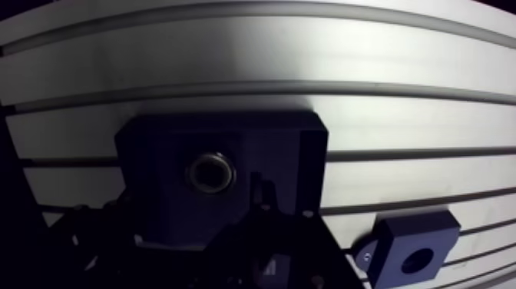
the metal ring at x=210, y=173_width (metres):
0.03
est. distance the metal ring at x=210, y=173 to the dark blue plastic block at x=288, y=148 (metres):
0.05
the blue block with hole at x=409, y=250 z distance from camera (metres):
0.22
